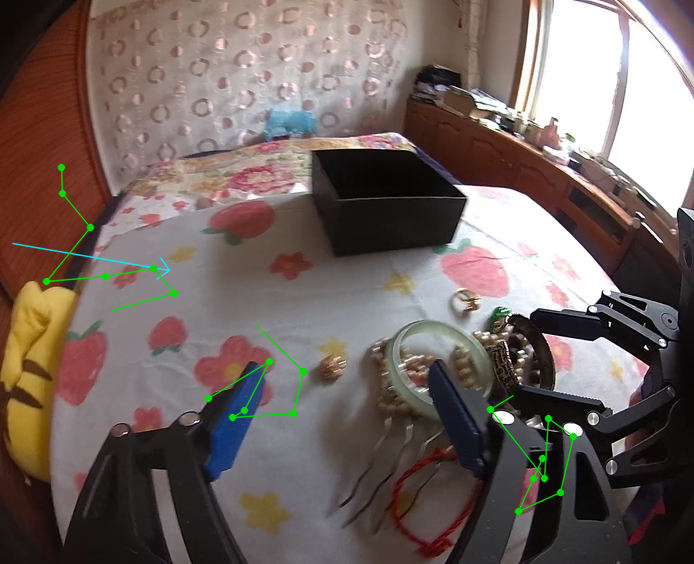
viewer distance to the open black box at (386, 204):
7.9 inches
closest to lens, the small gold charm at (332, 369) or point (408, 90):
the small gold charm at (332, 369)
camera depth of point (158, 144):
53.1 inches
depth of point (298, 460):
4.9 inches
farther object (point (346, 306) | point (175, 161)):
point (175, 161)
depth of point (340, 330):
7.2 inches
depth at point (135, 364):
5.8 inches
